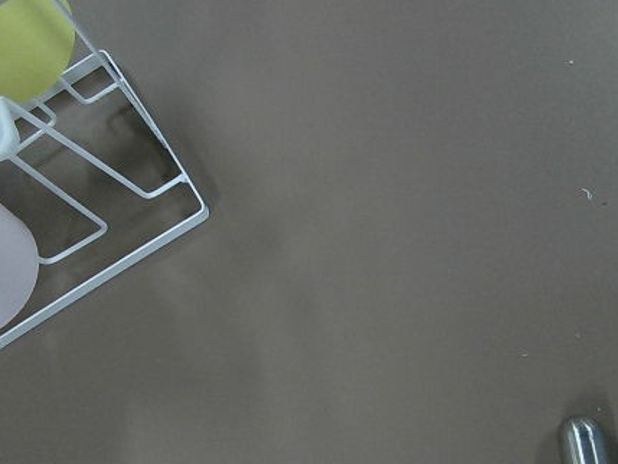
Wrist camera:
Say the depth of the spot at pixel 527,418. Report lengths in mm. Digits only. 373
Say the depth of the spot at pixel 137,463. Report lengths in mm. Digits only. 381
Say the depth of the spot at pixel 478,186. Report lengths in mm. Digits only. 409
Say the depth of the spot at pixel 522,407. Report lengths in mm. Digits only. 374
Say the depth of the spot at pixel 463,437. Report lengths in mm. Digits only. 372
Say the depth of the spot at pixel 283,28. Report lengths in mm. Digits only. 446
